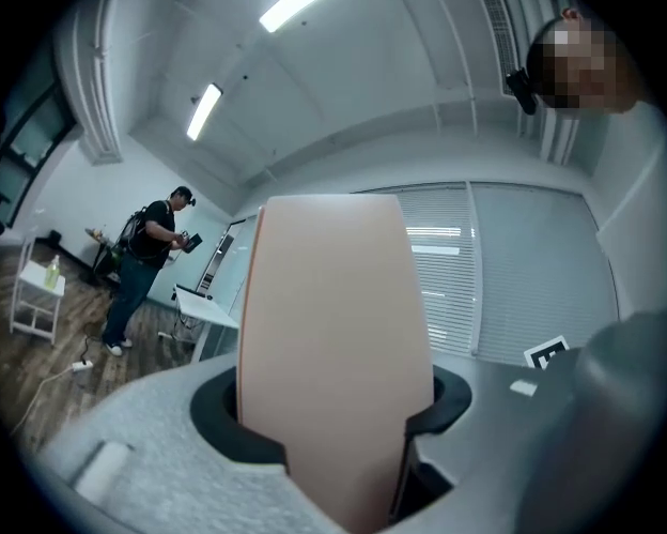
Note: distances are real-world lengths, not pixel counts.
How distant is the spot at pixel (227, 211) from the spot at pixel (428, 284)? No need to be exact. Answer in a sentence.
Answer: The distance is about 4.4 m.
Of the spot at pixel (428, 284) and the spot at pixel (389, 125), which sits deeper in the scene? Answer in a sentence.
Answer: The spot at pixel (389, 125) is farther.
How far is the spot at pixel (276, 146) from me, looking through this camera? No need to be exact. Tell me briefly.
Answer: Roughly 2.4 m from the viewpoint.
